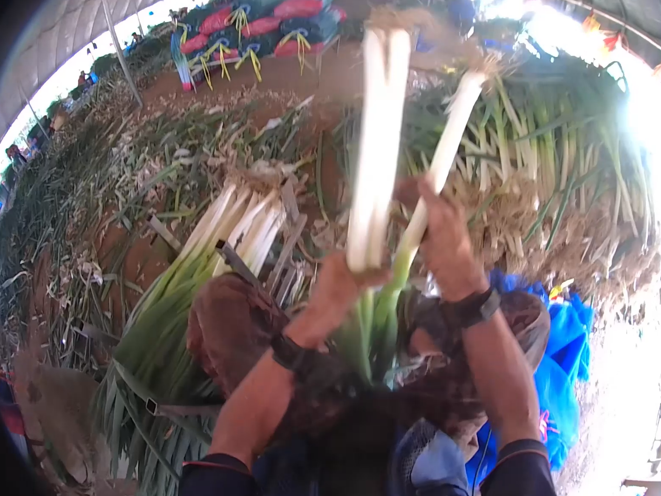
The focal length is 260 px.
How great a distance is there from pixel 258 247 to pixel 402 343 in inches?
20.63

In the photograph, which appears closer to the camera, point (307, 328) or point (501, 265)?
point (307, 328)

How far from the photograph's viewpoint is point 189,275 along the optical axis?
2.003 ft

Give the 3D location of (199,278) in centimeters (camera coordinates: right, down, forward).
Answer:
(-33.9, 7.5, 60.7)

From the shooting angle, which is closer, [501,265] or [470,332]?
[470,332]

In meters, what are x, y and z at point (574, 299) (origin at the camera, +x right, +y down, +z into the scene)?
(0.994, 0.216, 0.709)

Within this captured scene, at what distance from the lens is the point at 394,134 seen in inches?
10.87

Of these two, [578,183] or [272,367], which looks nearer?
[272,367]

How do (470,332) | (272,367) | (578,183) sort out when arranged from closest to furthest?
(470,332), (272,367), (578,183)

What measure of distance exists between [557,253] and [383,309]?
0.746m

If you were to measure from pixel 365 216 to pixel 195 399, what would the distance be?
0.501m

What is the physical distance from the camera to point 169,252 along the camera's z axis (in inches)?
27.97

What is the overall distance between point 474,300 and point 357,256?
159 millimetres

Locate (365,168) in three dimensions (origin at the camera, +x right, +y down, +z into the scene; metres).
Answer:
(0.040, -0.093, 0.295)

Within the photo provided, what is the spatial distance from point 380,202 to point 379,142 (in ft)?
0.244

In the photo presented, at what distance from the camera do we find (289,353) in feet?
1.010

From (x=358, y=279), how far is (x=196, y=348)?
0.335 metres

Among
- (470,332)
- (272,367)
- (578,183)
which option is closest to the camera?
(470,332)

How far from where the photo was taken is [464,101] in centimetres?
27.6

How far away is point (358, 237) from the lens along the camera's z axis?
0.330 metres

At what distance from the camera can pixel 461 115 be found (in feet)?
0.937

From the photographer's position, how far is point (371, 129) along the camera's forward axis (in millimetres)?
276

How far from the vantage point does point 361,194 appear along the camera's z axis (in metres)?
0.309
